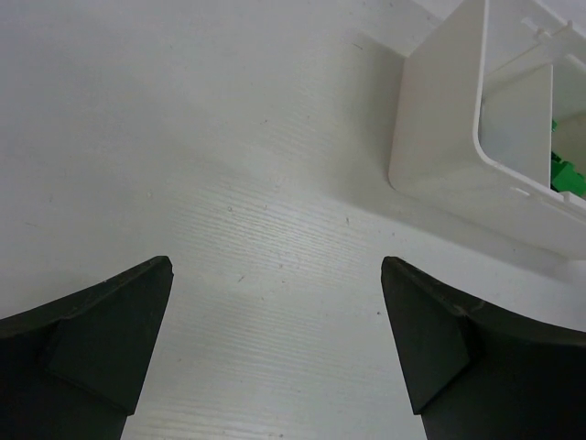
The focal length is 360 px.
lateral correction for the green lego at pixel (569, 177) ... right
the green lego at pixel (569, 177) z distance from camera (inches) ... 11.3
